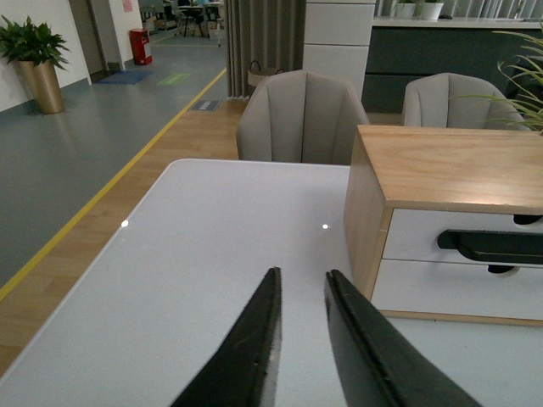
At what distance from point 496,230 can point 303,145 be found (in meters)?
0.772

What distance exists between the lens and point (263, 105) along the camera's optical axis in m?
1.027

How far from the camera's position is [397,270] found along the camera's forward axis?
445 millimetres

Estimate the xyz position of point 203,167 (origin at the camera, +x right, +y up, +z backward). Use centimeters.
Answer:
(-19.9, 12.0, -99.3)

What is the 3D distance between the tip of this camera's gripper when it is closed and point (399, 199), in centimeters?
32.0

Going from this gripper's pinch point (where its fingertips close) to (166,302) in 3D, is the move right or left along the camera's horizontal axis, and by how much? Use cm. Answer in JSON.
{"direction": "left", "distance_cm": 17.7}

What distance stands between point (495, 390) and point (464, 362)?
0.137 ft

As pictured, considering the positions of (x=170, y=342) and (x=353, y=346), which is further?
(x=170, y=342)

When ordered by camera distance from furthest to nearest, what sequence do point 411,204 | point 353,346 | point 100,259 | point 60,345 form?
1. point 100,259
2. point 60,345
3. point 411,204
4. point 353,346

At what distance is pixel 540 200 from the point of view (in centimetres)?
38.9

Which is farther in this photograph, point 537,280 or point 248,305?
point 537,280

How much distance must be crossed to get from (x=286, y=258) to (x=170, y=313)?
0.227 meters

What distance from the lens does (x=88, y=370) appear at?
43.9cm

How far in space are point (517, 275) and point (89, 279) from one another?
2.139ft

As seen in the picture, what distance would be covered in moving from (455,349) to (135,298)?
0.484m

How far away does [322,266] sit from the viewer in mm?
614

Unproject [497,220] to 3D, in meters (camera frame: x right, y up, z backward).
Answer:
(0.266, -0.015, -0.394)

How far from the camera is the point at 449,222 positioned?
0.399m

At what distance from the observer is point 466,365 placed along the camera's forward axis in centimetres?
44.5

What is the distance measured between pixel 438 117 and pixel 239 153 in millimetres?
720

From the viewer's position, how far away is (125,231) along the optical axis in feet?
2.322

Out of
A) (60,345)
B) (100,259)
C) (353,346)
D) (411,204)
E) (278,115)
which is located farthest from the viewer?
(278,115)

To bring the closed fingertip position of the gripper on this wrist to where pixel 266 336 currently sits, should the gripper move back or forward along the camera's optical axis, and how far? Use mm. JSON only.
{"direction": "back", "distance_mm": 31}

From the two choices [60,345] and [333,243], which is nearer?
[60,345]

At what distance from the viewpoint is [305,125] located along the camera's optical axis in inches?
42.72

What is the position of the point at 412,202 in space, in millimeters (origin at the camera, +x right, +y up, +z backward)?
(162, 7, -388)

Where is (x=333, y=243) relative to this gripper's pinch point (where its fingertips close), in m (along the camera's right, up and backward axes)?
(0.115, -0.049, -0.570)
